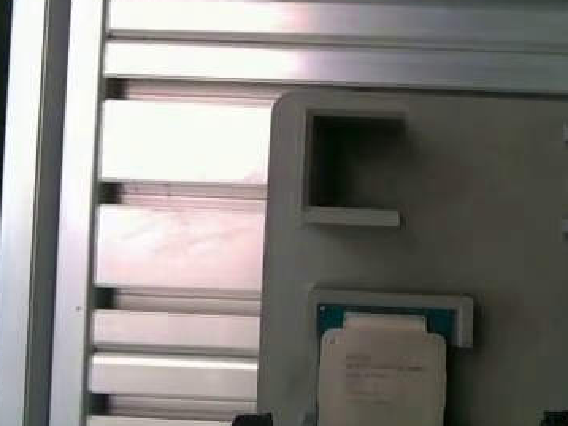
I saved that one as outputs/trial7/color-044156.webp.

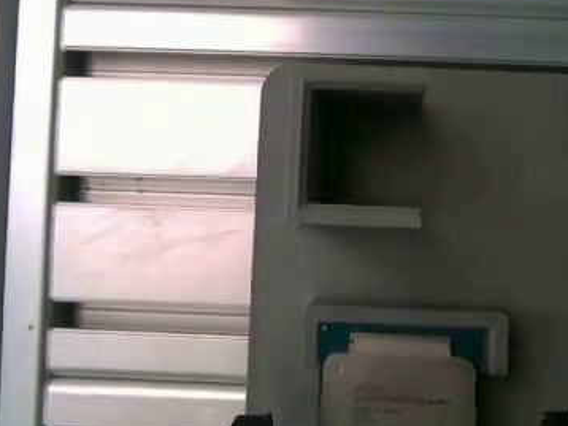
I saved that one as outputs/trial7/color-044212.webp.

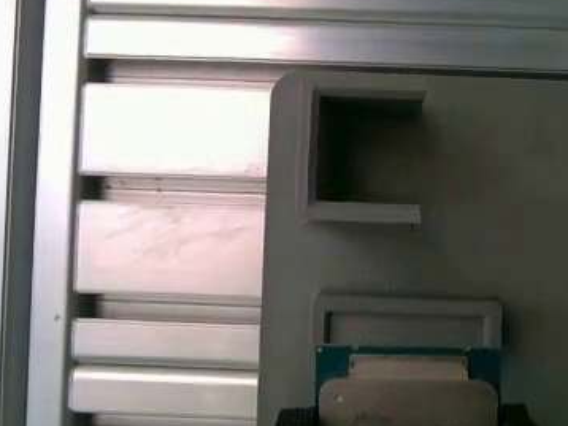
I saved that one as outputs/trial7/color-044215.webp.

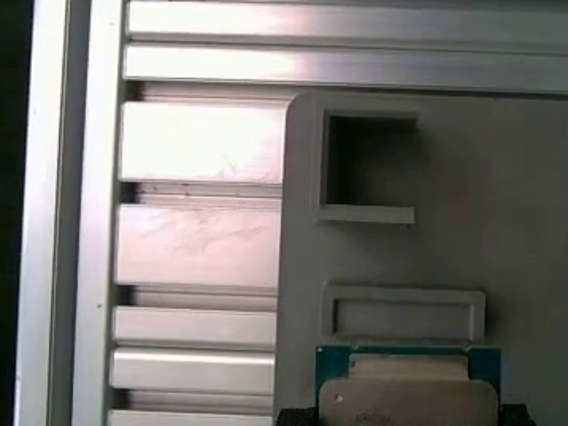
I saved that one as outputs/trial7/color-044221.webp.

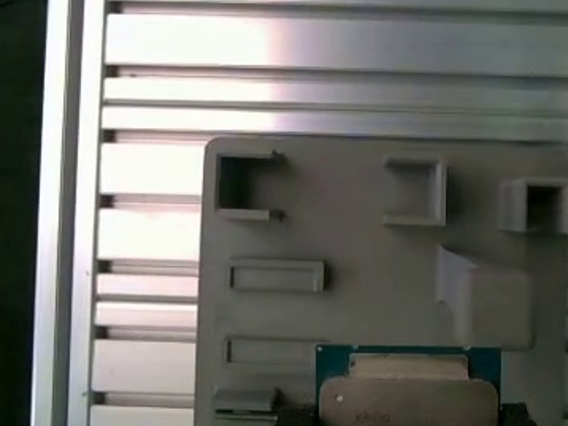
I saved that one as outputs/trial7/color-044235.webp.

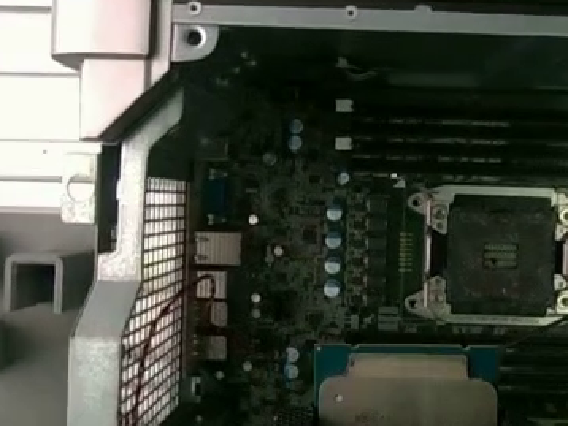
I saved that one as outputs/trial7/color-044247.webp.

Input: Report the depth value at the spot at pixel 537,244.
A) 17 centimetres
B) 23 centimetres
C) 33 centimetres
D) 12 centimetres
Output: C
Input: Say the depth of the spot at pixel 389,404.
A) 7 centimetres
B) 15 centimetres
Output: B
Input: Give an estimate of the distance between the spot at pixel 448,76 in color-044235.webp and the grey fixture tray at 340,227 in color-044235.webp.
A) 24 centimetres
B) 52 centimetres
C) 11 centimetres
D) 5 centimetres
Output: C
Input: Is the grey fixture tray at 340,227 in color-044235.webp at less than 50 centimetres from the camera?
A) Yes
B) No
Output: A
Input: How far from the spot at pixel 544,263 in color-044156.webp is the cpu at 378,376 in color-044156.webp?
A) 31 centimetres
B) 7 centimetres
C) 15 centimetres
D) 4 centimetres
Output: B
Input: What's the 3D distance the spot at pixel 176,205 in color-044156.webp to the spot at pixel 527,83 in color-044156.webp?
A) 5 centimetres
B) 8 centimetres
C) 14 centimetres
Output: C
